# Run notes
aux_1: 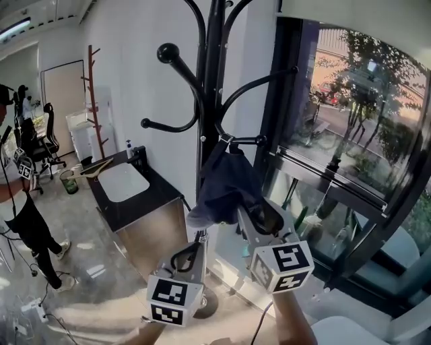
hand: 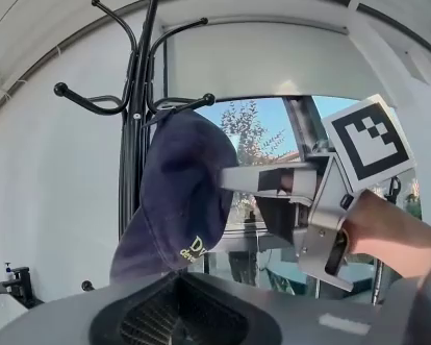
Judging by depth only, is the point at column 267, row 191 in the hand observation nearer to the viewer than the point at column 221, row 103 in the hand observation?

yes

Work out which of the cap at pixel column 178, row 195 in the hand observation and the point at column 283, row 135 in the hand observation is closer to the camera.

the cap at pixel column 178, row 195 in the hand observation

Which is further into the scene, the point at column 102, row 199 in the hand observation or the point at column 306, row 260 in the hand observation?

the point at column 102, row 199 in the hand observation

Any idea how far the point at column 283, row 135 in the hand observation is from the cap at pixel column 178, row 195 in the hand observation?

~79.9 centimeters

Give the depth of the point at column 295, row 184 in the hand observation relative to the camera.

~14.9 centimeters

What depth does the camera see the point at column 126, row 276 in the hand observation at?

~11.8 centimeters

